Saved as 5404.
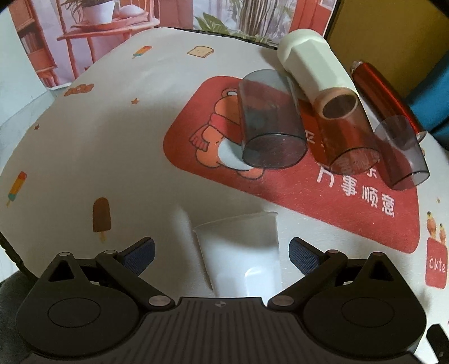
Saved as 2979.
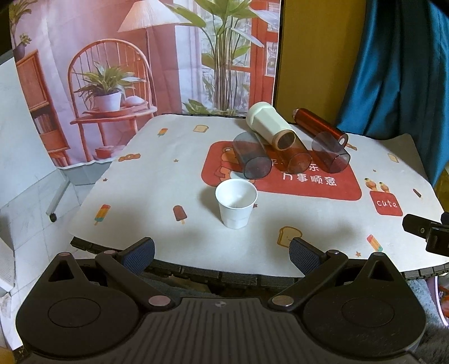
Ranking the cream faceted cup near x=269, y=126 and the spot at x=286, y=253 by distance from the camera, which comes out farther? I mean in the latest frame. the cream faceted cup near x=269, y=126
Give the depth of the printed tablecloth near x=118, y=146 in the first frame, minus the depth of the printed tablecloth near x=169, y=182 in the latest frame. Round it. -21 cm
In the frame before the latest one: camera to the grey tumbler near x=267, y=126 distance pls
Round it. 17 cm
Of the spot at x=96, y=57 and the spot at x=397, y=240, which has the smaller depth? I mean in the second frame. the spot at x=397, y=240
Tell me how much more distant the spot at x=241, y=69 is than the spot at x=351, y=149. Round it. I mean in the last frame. 16 cm
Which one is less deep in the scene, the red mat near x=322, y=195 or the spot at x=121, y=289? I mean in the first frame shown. the spot at x=121, y=289
